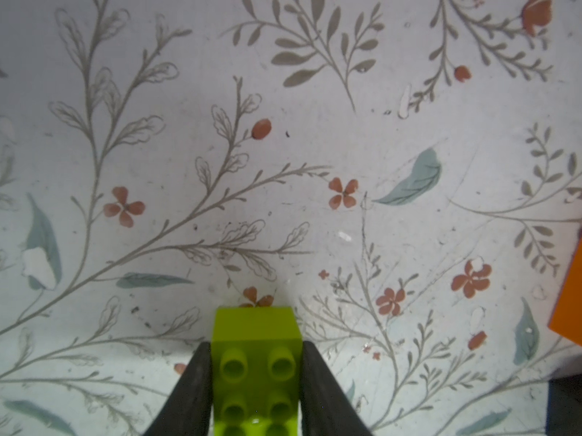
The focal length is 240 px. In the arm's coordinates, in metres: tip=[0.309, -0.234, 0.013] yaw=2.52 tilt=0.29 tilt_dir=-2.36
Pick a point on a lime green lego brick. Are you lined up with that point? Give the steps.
Lime green lego brick: at (255, 326)
Going straight down, the gripper lands at: (259, 353)
Offset right in the picture ≈ -0.002 m
Offset up in the picture ≈ 0.015 m
Picture right, in the arm's axes = (cos(yaw), sin(yaw)) = (cos(2.52), sin(2.52)) = (-0.813, 0.582)
Picture up, in the arm's axes = (-sin(yaw), cos(yaw)) = (-0.582, -0.813)
Move = offset right × picture right + offset up × picture up = -0.002 × (-0.813, 0.582) + 0.015 × (-0.582, -0.813) = (-0.007, -0.013) m
Goal = tip + move = (0.309, -0.234) + (-0.007, -0.013) = (0.302, -0.247) m
Distance to move = √((-0.007)² + (-0.013)²) = 0.015 m
Lined up (within 0.02 m)? 0.015 < 0.02, so yes
